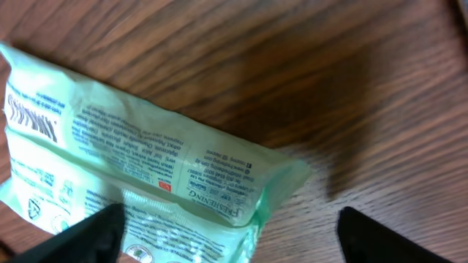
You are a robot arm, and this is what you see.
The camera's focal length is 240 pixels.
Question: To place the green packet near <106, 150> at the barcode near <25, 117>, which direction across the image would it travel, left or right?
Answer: left

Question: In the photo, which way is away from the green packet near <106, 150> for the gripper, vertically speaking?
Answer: down

